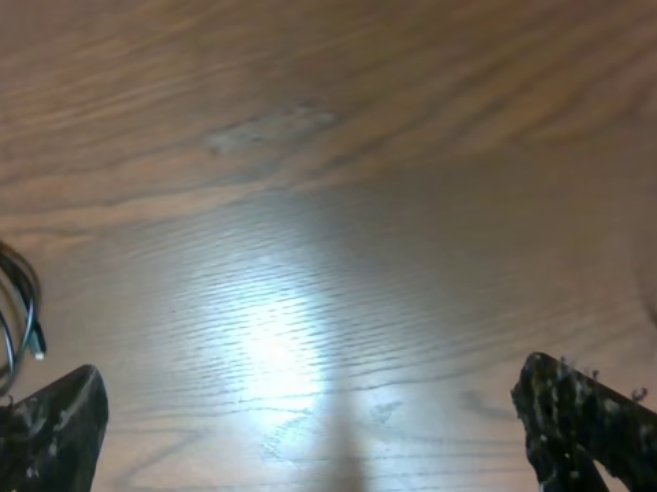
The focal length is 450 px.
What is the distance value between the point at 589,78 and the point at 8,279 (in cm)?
41.9

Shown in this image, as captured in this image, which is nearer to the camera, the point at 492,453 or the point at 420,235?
the point at 420,235

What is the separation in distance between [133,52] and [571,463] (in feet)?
0.967

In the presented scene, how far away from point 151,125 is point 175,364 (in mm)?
182

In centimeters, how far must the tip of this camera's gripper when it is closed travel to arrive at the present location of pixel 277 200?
21.5

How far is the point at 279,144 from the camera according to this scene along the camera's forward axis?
0.286 metres

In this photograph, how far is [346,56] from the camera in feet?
0.881

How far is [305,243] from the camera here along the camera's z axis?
30.8cm

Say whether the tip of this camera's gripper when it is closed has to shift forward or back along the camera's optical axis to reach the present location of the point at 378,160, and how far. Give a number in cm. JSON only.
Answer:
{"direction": "forward", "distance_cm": 19.5}

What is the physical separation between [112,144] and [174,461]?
270mm

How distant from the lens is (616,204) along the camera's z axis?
0.298 meters

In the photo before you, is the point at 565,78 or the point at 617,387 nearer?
the point at 565,78

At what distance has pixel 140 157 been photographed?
0.289 metres

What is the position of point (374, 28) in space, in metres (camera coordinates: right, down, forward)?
(0.027, -0.129, 0.264)

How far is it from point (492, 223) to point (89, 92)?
0.277 meters

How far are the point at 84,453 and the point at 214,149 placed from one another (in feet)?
0.745

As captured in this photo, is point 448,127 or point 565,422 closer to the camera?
point 565,422

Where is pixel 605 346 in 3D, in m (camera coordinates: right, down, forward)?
(0.200, 0.073, 0.334)

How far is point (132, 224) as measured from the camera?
304mm

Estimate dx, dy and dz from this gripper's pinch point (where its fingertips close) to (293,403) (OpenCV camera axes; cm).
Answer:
(-2.2, 9.1, 25.8)

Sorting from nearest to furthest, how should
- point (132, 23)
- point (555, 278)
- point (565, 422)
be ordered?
point (565, 422) → point (132, 23) → point (555, 278)

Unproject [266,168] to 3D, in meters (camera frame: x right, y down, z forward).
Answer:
(-0.041, -0.051, 0.291)

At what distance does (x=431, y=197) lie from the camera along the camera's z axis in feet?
0.975

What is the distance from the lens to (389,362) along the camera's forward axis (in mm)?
339

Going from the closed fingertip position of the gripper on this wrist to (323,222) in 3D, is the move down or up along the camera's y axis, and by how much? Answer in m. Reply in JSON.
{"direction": "up", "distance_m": 0.051}

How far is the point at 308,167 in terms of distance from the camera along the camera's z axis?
0.291m

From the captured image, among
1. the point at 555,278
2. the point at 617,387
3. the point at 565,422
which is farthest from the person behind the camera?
the point at 617,387
